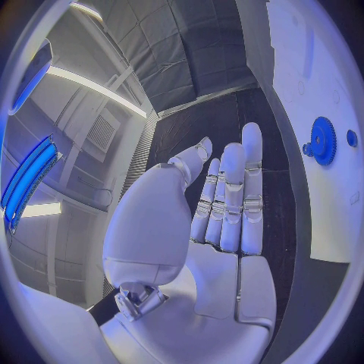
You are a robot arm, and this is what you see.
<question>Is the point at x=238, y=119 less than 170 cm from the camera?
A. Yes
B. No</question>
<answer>A.</answer>
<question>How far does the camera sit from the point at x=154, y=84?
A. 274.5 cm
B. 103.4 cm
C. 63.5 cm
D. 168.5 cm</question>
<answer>B.</answer>
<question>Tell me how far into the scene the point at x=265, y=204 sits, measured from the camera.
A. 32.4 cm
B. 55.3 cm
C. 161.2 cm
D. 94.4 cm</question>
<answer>B.</answer>
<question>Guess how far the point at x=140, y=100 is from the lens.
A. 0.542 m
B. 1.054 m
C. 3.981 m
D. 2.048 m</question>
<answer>D.</answer>
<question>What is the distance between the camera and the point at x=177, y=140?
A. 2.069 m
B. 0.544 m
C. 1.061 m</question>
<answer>C.</answer>
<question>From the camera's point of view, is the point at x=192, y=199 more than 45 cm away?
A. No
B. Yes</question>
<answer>B.</answer>
